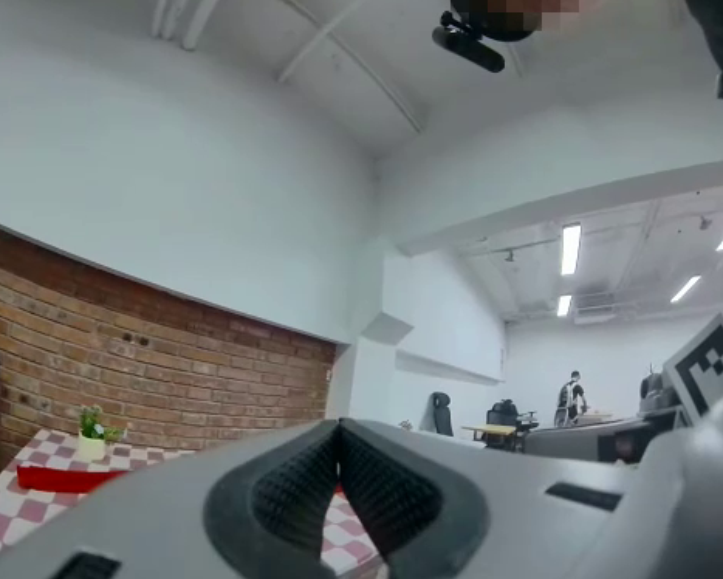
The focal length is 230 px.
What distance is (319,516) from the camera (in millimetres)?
78

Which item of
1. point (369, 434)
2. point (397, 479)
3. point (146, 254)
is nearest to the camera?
point (397, 479)

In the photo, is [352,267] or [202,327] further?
[352,267]

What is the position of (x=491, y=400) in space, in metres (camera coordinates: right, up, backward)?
(2.955, -2.402, -4.639)

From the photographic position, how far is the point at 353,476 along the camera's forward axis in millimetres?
88

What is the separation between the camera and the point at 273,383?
3.713ft

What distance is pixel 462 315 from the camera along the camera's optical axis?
315.3 cm

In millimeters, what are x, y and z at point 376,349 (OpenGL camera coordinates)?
(107, -396, -1534)

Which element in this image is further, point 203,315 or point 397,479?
point 203,315

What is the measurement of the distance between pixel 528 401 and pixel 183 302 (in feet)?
21.935

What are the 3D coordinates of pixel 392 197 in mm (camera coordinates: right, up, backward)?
(249, 721, -1798)

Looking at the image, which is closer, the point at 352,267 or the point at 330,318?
the point at 330,318

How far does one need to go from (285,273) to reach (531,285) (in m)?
4.742

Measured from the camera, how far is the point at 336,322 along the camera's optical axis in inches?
54.35

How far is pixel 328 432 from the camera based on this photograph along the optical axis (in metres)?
0.092

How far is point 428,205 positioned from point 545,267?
10.920 ft

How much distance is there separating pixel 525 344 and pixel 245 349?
6468 millimetres

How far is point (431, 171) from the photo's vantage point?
5.325 feet

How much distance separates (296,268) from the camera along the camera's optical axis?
1216 mm

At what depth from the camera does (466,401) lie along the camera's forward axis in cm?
335.5

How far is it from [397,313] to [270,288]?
2.621 feet

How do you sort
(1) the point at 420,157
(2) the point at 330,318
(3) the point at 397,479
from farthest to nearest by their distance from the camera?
(1) the point at 420,157 → (2) the point at 330,318 → (3) the point at 397,479

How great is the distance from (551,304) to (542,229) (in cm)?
311.2
